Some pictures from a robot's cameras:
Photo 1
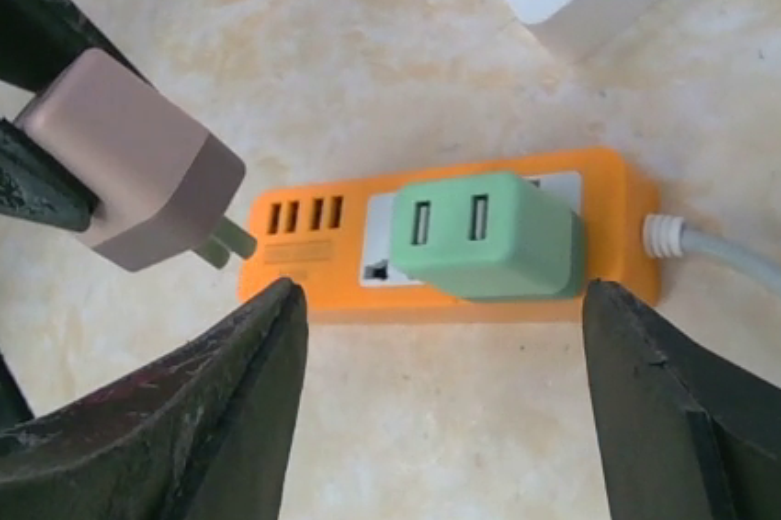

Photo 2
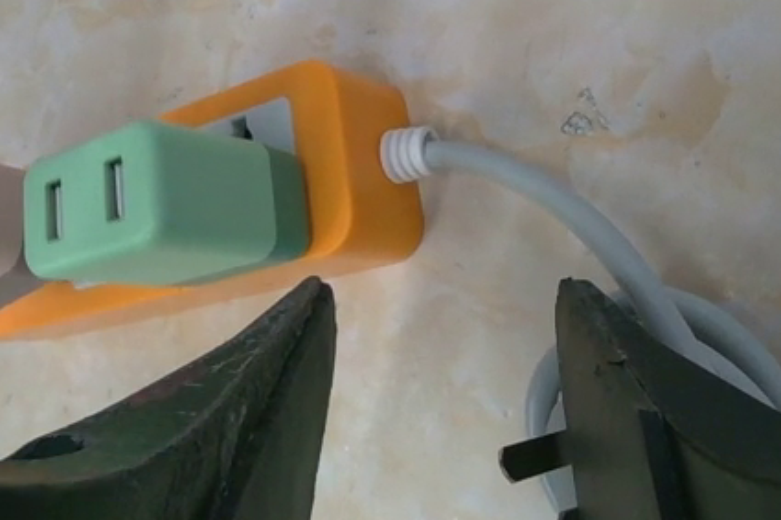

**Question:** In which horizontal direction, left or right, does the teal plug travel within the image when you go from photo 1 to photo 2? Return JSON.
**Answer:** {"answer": "left"}

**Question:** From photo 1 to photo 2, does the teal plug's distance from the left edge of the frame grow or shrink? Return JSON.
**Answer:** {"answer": "shrink"}

